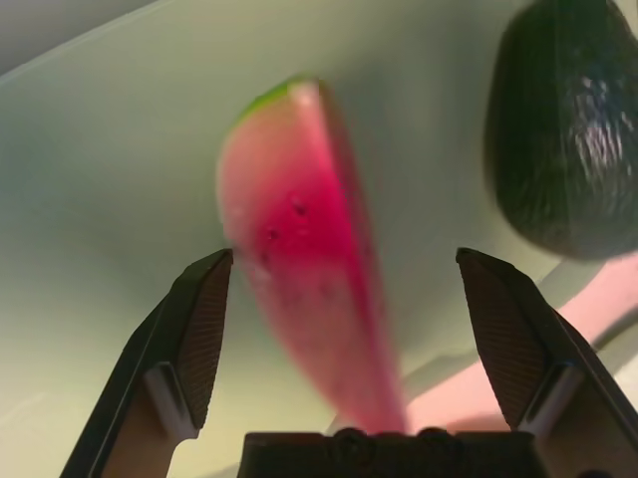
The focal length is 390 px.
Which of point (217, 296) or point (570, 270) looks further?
point (570, 270)

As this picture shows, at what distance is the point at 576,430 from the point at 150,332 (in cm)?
9.0

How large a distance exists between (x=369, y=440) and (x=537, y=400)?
42 mm

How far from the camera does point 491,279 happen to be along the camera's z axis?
103 millimetres

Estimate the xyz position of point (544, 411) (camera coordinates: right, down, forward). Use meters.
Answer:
(0.049, 0.037, 0.082)

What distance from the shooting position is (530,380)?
84 mm

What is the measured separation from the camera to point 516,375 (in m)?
0.090

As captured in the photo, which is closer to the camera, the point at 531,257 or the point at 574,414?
the point at 574,414

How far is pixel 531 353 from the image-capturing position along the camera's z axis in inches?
3.28

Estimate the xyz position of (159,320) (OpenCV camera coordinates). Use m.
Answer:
(-0.035, 0.019, 0.089)

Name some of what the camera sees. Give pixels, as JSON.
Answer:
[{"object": "watermelon", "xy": [299, 239]}]

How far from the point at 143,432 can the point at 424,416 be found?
0.165 metres

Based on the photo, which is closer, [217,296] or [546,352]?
[546,352]

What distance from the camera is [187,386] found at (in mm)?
84

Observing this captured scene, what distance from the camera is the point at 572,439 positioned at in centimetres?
7.8

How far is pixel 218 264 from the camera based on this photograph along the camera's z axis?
0.366 feet

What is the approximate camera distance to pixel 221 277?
0.113m

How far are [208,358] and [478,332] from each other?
0.075 m
